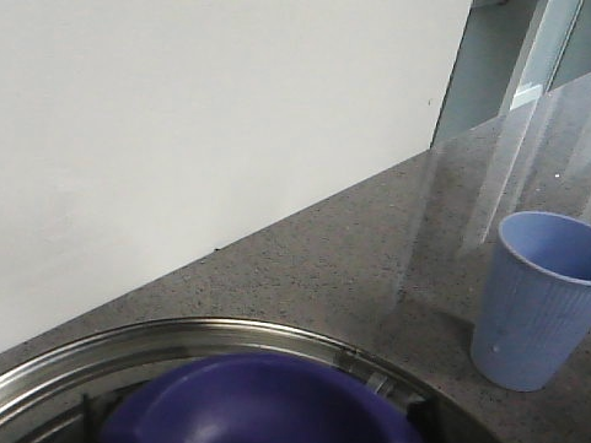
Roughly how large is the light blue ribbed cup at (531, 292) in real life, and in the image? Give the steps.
Real size ≈ 12.1 cm
Edges: (475, 365), (586, 223)
Size in the image = sqrt((586 - 475)^2 + (365 - 223)^2) = 180 px
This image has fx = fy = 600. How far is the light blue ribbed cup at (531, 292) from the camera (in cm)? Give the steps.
Distance = focal length * real size / size in the image = 600 * 12.1 / 180 = 40.3 cm
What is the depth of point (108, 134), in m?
0.37
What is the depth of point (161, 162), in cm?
41.5
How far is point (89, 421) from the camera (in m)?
0.11
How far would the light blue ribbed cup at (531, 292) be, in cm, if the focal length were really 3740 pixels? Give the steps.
Distance = focal length * real size / size in the image = 3740 * 12.1 / 180 = 251.4 cm
